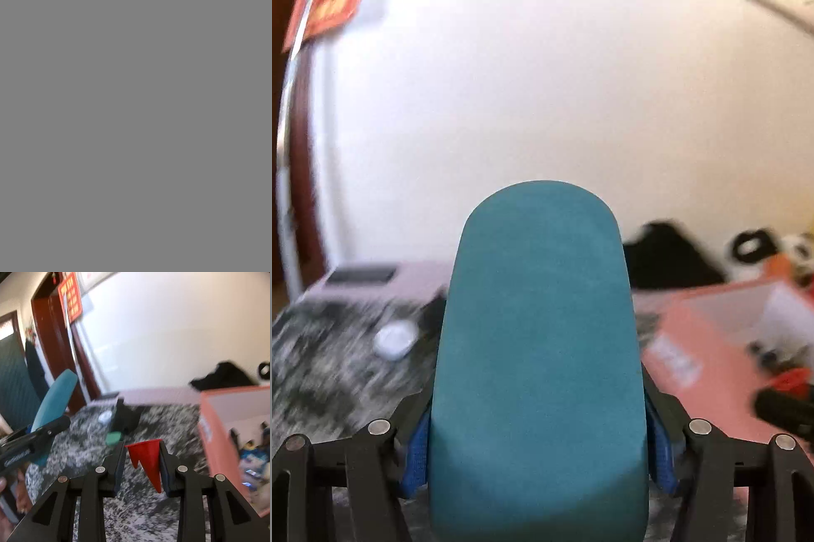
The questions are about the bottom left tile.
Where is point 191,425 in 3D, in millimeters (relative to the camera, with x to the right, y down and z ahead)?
(187, 61, 392)

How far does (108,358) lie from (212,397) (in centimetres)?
78.9

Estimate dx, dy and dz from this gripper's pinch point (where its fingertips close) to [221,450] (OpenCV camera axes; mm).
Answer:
(150, 34, 56)

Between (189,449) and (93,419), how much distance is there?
479 mm

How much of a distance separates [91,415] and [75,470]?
0.36 meters

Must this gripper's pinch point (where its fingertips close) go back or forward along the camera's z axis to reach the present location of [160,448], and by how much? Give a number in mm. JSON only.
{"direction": "back", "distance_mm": 25}

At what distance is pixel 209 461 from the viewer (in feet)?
0.84

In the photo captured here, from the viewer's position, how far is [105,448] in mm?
416

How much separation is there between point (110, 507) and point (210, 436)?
11.71 inches

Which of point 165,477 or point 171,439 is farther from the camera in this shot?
point 171,439

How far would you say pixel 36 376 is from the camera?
1607 millimetres

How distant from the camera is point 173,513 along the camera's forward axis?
18.7cm

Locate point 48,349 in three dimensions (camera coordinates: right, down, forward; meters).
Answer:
(-1.133, -0.762, 1.269)

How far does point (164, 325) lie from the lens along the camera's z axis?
1.881ft

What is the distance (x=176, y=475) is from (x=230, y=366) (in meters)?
0.66

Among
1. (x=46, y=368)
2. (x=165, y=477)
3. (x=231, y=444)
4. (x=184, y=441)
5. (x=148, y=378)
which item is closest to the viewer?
(x=165, y=477)

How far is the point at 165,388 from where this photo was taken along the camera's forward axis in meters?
0.69

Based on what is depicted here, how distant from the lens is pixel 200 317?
45.1 cm

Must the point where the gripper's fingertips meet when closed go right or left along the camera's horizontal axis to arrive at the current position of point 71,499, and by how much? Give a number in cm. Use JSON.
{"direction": "left", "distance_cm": 4.8}

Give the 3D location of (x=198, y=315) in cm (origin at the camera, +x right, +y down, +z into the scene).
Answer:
(30.3, -45.7, 45.1)

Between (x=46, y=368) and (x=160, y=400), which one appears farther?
(x=46, y=368)

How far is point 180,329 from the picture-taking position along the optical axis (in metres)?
0.55

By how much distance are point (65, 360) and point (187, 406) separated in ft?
4.88

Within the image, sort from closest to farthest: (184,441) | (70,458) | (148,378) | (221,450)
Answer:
(221,450)
(184,441)
(70,458)
(148,378)

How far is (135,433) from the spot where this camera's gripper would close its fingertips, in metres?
0.33

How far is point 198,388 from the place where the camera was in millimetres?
579

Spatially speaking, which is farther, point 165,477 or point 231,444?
point 231,444
